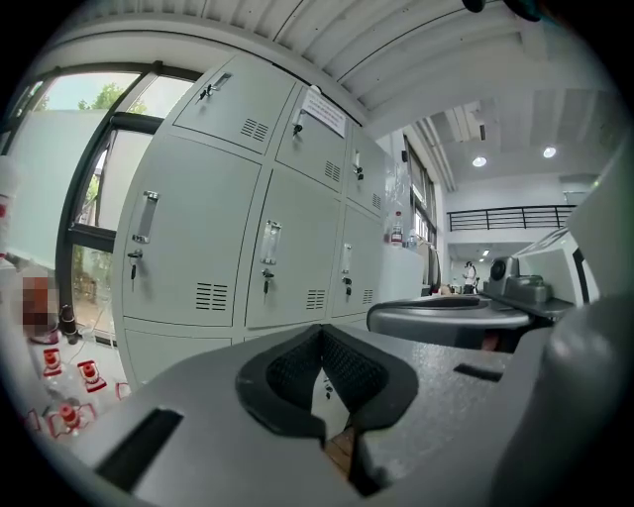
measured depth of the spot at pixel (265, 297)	363 mm
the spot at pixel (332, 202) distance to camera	498 mm
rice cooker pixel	Rice cooker not found
